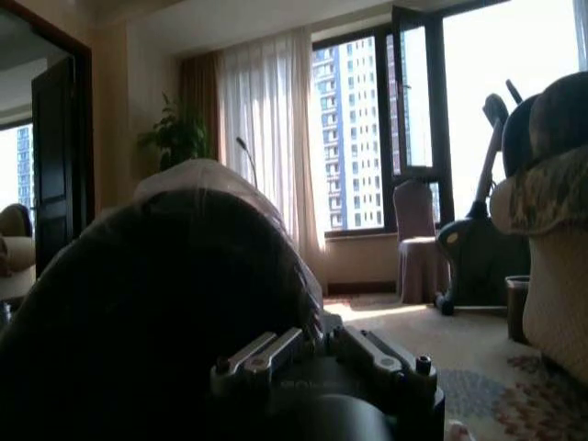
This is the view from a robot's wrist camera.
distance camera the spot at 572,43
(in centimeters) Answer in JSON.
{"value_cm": 288.3}
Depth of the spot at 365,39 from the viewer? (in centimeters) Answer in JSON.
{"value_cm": 348.5}
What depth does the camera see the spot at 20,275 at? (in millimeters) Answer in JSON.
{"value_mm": 3575}
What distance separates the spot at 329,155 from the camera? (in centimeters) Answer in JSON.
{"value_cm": 353.9}
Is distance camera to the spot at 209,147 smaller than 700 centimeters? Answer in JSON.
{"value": true}
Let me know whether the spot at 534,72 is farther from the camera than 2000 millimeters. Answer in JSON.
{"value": true}
